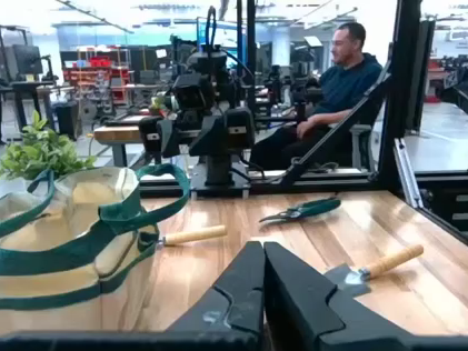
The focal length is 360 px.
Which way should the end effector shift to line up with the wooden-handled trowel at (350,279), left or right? Right.
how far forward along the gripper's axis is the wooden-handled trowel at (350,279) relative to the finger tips 32 centimetres.
